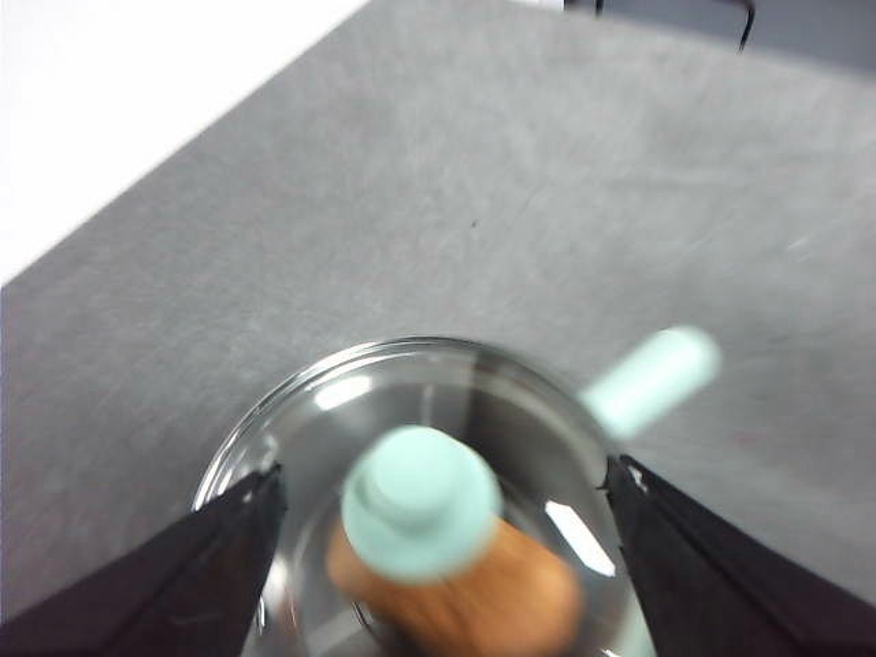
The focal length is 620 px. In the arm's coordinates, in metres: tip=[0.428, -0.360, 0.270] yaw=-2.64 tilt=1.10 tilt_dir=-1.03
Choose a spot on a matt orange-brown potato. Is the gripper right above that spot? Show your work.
Matt orange-brown potato: pixel (474, 594)
Where the gripper would land: (480, 643)
Gap right in the picture ≈ -0.001 m
Gap up in the picture ≈ 0.014 m
Picture right, in the arm's axes = (cos(yaw), sin(yaw)) = (cos(-2.64), sin(-2.64)) = (-0.877, -0.481)
Picture up, in the arm's axes = (-sin(yaw), cos(yaw)) = (0.481, -0.877)
Move = gap right × picture right + gap up × picture up = -0.001 × (-0.877, -0.481) + 0.014 × (0.481, -0.877) = (0.008, -0.012) m
Target = tip + move = (0.428, -0.360) + (0.008, -0.012) = (0.436, -0.372) m
Distance to move = √(0.008² + (-0.012)²) = 0.014 m
Lined up (within 0.02 m)? 0.014 < 0.02, so yes
